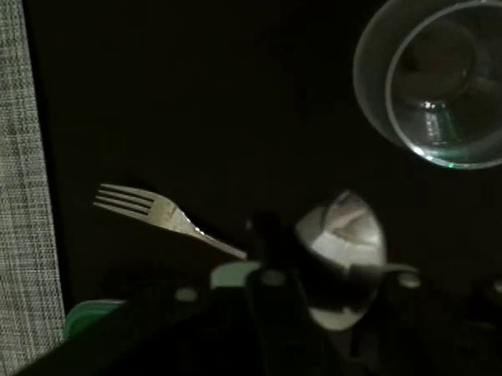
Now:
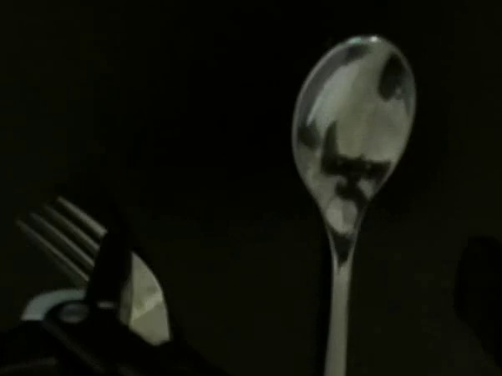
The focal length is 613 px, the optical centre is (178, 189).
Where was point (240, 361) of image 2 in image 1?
[224, 237]
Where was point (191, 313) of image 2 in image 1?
[195, 215]
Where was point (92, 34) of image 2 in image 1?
[121, 93]
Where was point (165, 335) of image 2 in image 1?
[184, 228]
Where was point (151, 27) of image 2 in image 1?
[146, 84]
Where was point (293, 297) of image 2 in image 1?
[241, 199]
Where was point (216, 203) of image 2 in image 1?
[193, 159]
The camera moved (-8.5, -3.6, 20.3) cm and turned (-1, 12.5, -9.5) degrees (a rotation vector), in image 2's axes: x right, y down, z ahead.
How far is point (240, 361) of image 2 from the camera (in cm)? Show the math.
Same point in image 1: (224, 237)
Lens distortion: small
Without the rotation = (224, 237) rotated by (1, -12.5, 9.5) degrees = (82, 222)
Disparity in x = 82 − 240 = -158 px
Pixels from centre = 82 − 178 = -96 px
Depth = (focal length × move right − pixels from centre × move ahead) ÷ disparity = (613 × (-8.5) − (-96) × 20.3) ÷ (-158) = (-5210.5 − (-1948.8)) ÷ (-158) = -3261.7 ÷ (-158) = 20.6 cm
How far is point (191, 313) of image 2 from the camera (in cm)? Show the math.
Same point in image 1: (195, 215)
Lens distortion: small
Without the rotation = (195, 215) rotated by (1, -12.5, 9.5) degrees = (57, 196)
Disparity in x = 57 − 191 = -134 px
Pixels from centre = 57 − 178 = -121 px
Depth = (focal length × move right − pixels from centre × move ahead) ÷ disparity = (613 × (-8.5) − (-121) × 20.3) ÷ (-134) = (-5210.5 − (-2456.3)) ÷ (-134) = -2754.2 ÷ (-134) = 20.6 cm
